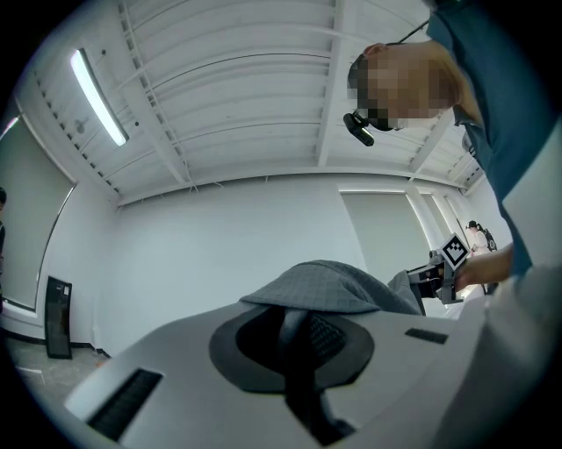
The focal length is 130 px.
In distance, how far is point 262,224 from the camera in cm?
146.8

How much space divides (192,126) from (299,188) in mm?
1521

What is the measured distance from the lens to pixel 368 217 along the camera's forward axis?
1.70 m

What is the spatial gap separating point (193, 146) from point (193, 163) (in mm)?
276

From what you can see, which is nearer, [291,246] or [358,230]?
[291,246]

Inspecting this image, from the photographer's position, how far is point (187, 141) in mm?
1257

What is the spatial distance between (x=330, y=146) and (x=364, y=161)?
0.65m

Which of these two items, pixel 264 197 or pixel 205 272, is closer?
pixel 205 272

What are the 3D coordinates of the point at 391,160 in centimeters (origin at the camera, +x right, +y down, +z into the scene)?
(183.4, -109.6, 175.1)

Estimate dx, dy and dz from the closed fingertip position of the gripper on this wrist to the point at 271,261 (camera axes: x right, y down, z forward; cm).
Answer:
(-12.0, 30.9, 116.7)

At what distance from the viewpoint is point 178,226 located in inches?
57.72

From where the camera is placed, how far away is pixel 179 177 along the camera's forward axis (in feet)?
4.82

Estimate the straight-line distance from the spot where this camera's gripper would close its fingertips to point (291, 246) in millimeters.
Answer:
1248

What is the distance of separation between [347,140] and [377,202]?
1.05 m

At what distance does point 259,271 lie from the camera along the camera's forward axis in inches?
48.57

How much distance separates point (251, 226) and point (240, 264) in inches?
17.00

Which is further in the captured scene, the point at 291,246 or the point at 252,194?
the point at 252,194

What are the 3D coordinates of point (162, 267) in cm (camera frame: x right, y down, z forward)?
(-143.5, 50.8, 120.8)

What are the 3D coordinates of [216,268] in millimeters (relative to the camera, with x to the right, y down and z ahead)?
(-682, 448, 1239)

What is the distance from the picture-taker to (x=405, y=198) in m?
1.90

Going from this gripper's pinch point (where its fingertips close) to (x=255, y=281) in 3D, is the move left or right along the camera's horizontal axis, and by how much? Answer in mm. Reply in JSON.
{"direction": "left", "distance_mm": 265}

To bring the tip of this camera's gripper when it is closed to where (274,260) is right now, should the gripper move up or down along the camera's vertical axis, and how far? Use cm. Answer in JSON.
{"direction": "down", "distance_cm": 30.1}

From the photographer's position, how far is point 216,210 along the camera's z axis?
61.75 inches

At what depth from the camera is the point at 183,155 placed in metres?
1.40

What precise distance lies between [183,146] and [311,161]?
65.93 inches
